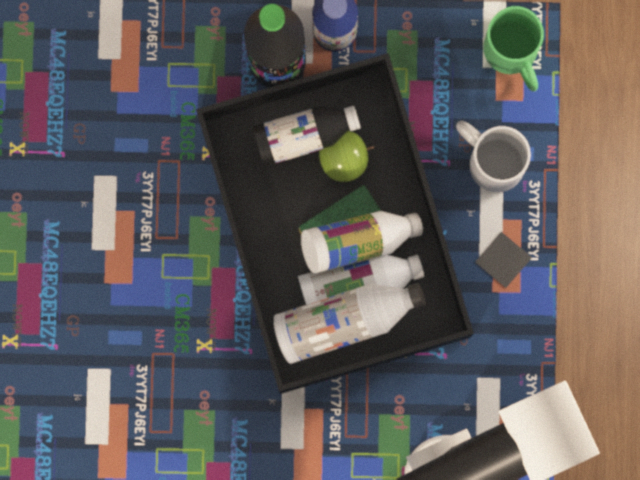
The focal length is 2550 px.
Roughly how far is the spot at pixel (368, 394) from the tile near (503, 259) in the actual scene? 0.25 metres.
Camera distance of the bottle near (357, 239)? 3.24 metres.
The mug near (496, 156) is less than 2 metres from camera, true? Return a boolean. False
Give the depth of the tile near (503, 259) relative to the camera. 3.34 metres.
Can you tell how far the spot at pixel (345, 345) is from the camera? 3.23 metres.
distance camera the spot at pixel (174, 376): 3.33 metres.
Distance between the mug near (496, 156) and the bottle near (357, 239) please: 0.24 metres.
